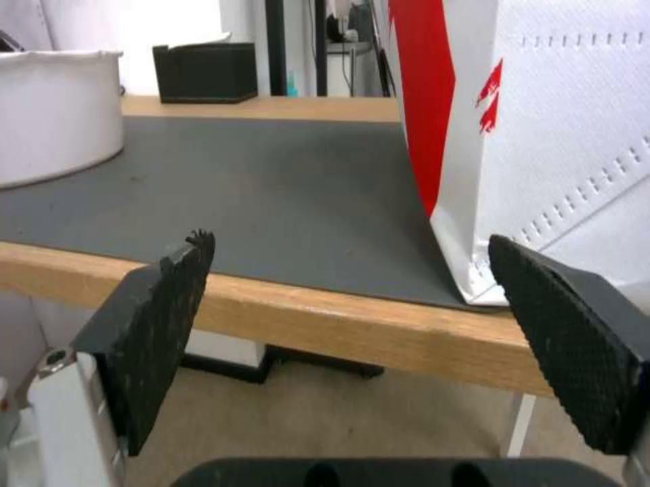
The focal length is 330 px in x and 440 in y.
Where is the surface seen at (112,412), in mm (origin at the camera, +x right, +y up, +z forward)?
(-49, -30, 76)

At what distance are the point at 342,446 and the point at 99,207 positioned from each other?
2.881ft

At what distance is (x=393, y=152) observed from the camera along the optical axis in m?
0.436

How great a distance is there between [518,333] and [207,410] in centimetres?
115.5

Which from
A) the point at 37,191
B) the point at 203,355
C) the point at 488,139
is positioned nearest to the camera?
the point at 488,139

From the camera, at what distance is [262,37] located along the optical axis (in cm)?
106.8

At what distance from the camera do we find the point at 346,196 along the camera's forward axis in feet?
1.092

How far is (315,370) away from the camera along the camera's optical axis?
1.204 meters

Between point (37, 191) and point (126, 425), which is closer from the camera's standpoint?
point (126, 425)

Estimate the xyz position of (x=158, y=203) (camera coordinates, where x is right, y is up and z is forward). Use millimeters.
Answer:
(-167, 30, 332)

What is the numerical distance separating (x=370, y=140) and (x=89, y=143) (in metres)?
0.360

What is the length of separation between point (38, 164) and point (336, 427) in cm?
92.2

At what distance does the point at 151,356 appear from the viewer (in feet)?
0.282

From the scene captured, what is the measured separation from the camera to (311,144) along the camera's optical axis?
18.55 inches

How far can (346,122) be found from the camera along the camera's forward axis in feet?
1.845

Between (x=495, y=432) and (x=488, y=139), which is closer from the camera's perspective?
(x=488, y=139)

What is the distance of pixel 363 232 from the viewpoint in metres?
0.273
